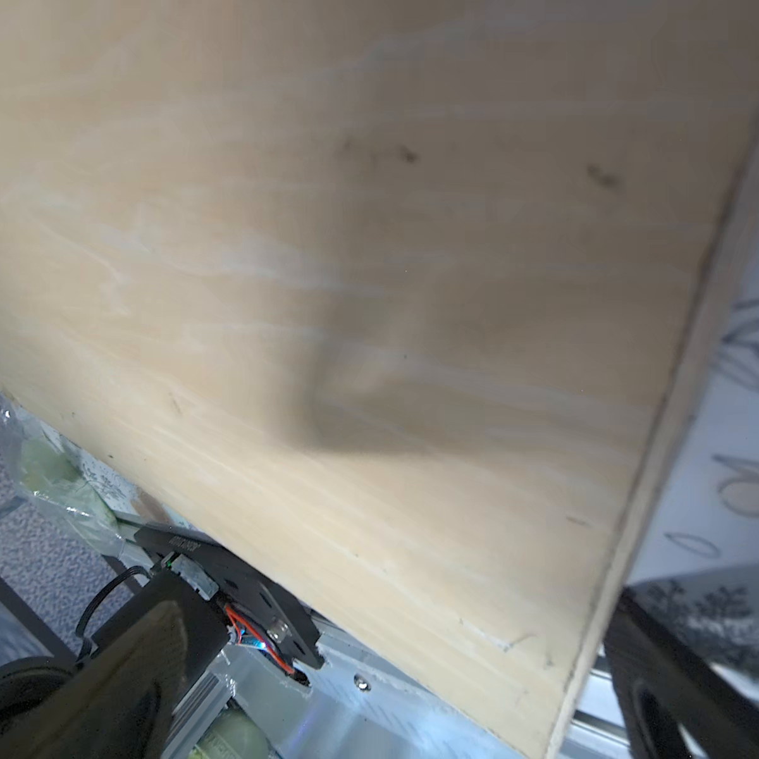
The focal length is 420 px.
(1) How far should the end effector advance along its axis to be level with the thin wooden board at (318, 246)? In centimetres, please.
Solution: 1.8 cm
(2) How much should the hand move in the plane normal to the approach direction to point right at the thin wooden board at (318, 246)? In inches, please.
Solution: 0.5 in left, 2.9 in up
